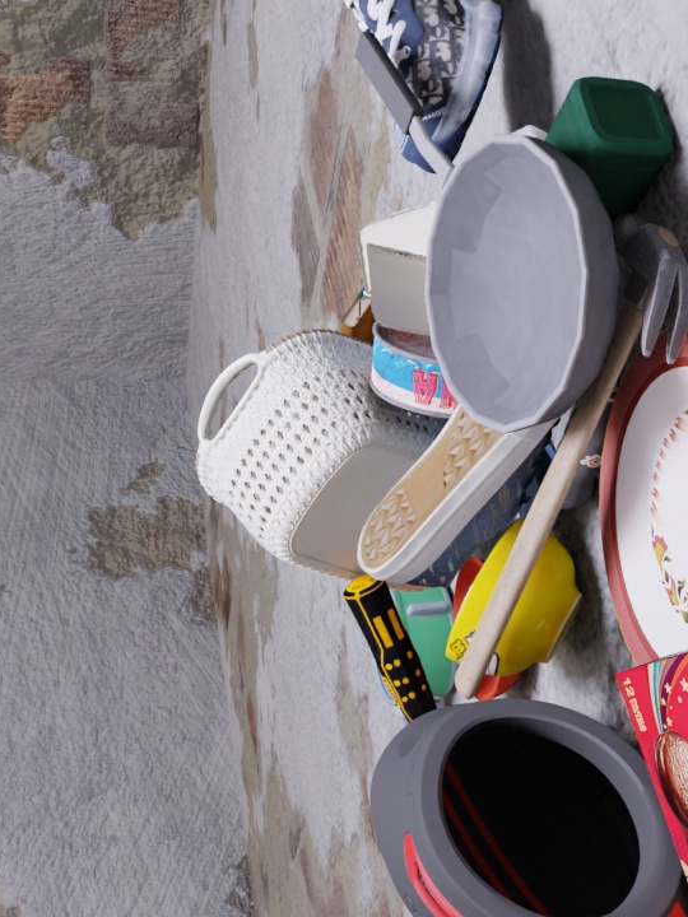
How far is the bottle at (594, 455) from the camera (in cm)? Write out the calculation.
Edges: (609, 397), (590, 500)
Real size: about 7.1 cm
Size in the image = sqrt((609 - 590)^2 + (500 - 397)^2) = 105 px
Focal length: about 1170 px
Depth = focal length * real size / size in the image = 1170 * 7.1 / 105 = 79.1 cm
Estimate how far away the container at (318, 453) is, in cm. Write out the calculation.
Edges: (368, 343), (258, 543)
Real size: about 19.2 cm
Size in the image = sqrt((368 - 258)^2 + (543 - 343)^2) = 228 px
Depth = focal length * real size / size in the image = 1170 * 19.2 / 228 = 98.5 cm
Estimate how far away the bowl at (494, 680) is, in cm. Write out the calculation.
Edges: (466, 560), (501, 694)
Real size: about 11.7 cm
Size in the image = sqrt((501 - 466)^2 + (694 - 560)^2) = 138 px
Depth = focal length * real size / size in the image = 1170 * 11.7 / 138 = 99.2 cm
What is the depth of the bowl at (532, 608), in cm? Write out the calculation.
Edges: (522, 520), (451, 660)
Real size: about 11.4 cm
Size in the image = sqrt((522 - 451)^2 + (660 - 520)^2) = 157 px
Depth = focal length * real size / size in the image = 1170 * 11.4 / 157 = 85.0 cm
